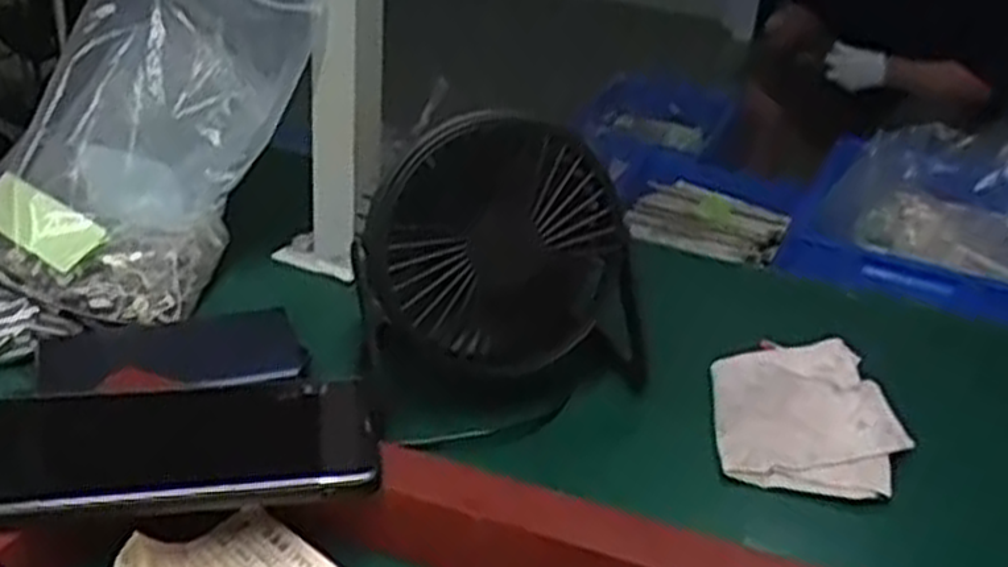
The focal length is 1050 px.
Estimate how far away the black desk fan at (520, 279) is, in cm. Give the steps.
Endpoints: (488, 111), (488, 435)
Real size ≈ 16.3 cm
Size in the image = 435 − 111 = 324 px
Depth = focal length × real size ÷ size in the image = 1050 × 16.3 ÷ 324 = 52.8 cm
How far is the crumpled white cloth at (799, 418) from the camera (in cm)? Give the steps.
Endpoints: (715, 441), (914, 441)
Real size ≈ 9.9 cm
Size in the image = 914 − 715 = 199 px
Depth = focal length × real size ÷ size in the image = 1050 × 9.9 ÷ 199 = 52.2 cm
